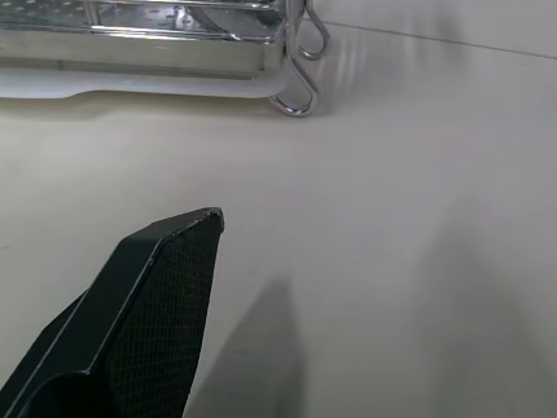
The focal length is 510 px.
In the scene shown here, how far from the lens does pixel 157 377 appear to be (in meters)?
0.07

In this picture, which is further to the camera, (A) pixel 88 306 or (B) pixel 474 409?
(B) pixel 474 409

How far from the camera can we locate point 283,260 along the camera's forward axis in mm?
126

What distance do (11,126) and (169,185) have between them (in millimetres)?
72

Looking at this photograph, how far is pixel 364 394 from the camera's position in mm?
100

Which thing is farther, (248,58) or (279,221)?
(248,58)

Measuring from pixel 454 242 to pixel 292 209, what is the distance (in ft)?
0.15

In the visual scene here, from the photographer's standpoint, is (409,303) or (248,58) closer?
(409,303)

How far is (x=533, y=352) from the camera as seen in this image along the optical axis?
0.336 ft

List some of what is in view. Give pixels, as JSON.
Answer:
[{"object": "table", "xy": [456, 145]}]

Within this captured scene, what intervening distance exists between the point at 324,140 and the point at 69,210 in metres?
0.08

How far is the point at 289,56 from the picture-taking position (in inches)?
7.46

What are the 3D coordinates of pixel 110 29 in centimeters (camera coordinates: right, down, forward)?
(-5.8, -6.2, 17.9)

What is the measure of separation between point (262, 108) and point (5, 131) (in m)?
0.09

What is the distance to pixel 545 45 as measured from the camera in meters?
0.24

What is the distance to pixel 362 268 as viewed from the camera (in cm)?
12.4

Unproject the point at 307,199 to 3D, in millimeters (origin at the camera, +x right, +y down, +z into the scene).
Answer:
(9, -3, 146)

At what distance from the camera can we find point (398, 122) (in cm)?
18.0
